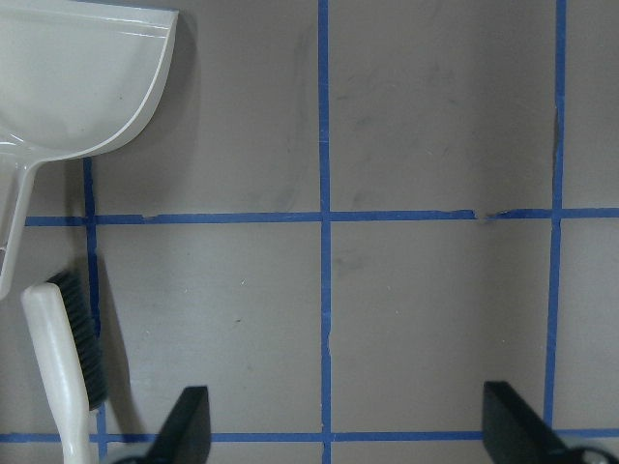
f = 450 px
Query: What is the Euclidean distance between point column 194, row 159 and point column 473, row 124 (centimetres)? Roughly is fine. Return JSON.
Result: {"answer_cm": 28}
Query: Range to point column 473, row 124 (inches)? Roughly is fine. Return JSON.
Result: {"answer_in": 18}
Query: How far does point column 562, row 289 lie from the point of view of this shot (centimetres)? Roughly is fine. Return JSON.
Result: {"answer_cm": 47}
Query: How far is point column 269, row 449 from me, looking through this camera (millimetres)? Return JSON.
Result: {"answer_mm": 487}
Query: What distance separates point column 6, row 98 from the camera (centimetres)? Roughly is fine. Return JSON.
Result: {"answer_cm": 45}
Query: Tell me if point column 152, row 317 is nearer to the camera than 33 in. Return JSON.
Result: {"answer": true}
